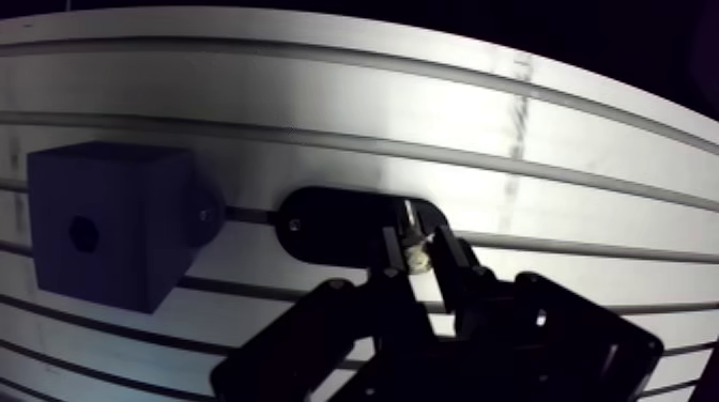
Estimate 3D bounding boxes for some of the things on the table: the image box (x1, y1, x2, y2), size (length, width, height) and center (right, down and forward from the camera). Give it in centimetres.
purple box with hole: [28, 142, 197, 312], [7.8, 7.5, 7.1], [-13.2, 0.6, 19.9] cm

